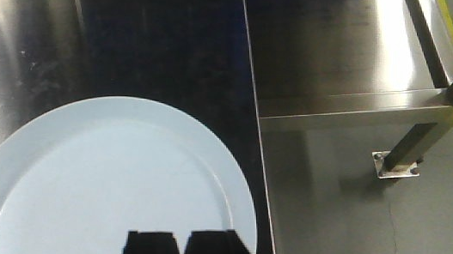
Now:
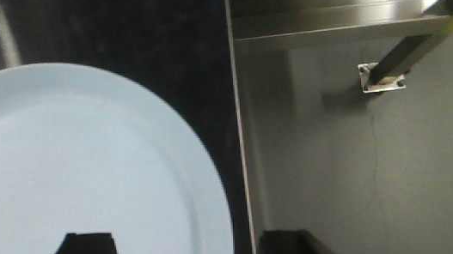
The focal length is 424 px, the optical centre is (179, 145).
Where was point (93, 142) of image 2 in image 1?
[146, 157]
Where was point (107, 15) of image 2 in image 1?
[161, 70]
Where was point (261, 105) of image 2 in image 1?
[280, 186]
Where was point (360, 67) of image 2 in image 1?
[374, 154]
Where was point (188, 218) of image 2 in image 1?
[219, 218]
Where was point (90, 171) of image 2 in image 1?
[142, 179]
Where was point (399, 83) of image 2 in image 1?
[412, 171]
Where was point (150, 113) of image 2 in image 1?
[192, 136]
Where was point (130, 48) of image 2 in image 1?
[177, 93]
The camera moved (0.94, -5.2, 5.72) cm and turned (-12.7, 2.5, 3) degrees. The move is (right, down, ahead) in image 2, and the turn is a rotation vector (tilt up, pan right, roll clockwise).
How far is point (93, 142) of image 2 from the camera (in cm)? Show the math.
Match in image 1: (146, 157)
Lens distortion: small
With the camera's turn undone = (146, 157) rotated by (12.7, -2.5, -3) degrees = (125, 64)
Parallax in y = 64 − 142 = -78 px
Pixels from centre = 64 − 145 = -81 px
Depth = (focal length × move down − pixels from centre × move ahead) ÷ parallax = (424 × (-5.2) − (-81) × 5.72) ÷ (-78) = (-2204.8 − (-463.32)) ÷ (-78) = -1741.48 ÷ (-78) = 22.3 cm
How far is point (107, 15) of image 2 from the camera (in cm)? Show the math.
Match in image 1: (161, 70)
Lens distortion: small
With the camera's turn undone = (161, 70) rotated by (12.7, -2.5, -3) degrees = (134, -31)
Parallax in y = -31 − 15 = -46 px
Pixels from centre = -31 − 145 = -176 px
Depth = (focal length × move down − pixels from centre × move ahead) ÷ parallax = (424 × (-5.2) − (-176) × 5.72) ÷ (-46) = (-2204.8 − (-1006.72)) ÷ (-46) = -1198.08 ÷ (-46) = 26.0 cm
